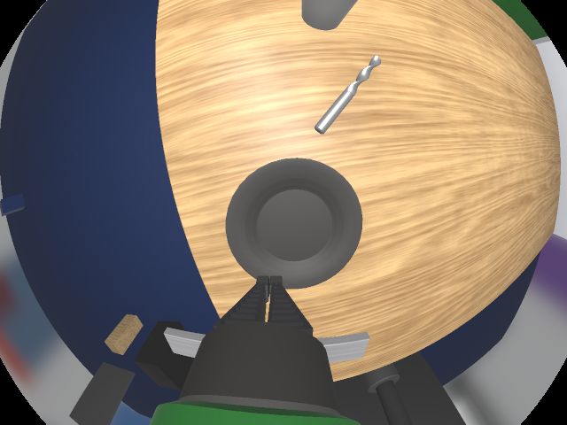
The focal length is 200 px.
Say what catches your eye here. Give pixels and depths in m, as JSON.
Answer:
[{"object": "plate", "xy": [294, 222], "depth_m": 0.222}]

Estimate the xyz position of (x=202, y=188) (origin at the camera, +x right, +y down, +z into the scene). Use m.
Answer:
(-0.092, -0.028, 0.212)

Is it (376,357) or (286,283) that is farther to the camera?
(376,357)

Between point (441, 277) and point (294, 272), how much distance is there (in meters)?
0.28

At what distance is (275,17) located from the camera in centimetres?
16.2

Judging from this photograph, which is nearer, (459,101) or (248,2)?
(248,2)

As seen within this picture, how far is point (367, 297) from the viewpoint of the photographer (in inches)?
10.18

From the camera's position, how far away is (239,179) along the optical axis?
0.21 m

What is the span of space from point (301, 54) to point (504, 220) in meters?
0.53

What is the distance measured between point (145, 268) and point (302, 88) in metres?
1.27

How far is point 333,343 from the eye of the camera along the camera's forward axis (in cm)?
7.9

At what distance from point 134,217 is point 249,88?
3.578ft

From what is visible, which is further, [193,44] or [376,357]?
[376,357]

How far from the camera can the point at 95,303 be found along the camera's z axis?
1.06m

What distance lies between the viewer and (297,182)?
0.679 feet

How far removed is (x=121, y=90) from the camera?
28.25 inches

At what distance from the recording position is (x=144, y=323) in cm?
109.6

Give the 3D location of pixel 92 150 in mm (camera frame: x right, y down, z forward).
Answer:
(-1197, -392, 785)
